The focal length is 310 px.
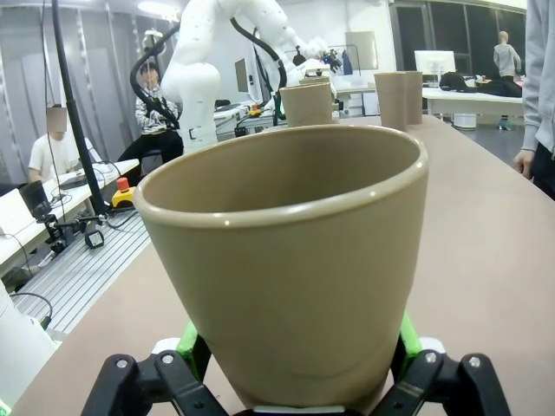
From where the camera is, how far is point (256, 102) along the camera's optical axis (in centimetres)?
330.6

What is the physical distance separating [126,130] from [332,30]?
3.74m

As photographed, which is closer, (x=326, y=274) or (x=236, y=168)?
(x=326, y=274)

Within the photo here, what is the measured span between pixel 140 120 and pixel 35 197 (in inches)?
110.09

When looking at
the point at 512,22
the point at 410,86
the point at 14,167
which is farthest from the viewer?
the point at 512,22

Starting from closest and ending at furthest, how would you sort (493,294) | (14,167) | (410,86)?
1. (493,294)
2. (410,86)
3. (14,167)

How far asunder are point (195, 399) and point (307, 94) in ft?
1.53

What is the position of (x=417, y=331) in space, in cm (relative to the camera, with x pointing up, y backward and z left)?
(-8.8, -21.3, -10.7)

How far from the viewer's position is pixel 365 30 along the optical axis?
15.169 ft

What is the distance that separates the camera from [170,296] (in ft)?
0.99

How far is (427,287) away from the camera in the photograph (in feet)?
0.83

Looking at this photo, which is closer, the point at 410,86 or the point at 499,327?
the point at 499,327

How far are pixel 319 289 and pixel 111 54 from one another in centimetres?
467.7

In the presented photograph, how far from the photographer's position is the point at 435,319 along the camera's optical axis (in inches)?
8.62

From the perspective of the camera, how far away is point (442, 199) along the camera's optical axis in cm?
40.0

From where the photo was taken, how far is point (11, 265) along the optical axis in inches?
23.38

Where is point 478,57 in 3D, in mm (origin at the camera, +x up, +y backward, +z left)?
(2855, -4337, -3616)

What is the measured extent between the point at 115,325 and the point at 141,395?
219mm

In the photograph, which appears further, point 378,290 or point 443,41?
point 443,41

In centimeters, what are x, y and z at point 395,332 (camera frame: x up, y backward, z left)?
(-3.5, -8.7, -3.6)

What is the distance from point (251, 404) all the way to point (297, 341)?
0.05 m

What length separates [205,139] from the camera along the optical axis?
37.08 inches

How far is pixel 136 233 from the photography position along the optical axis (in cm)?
80.1
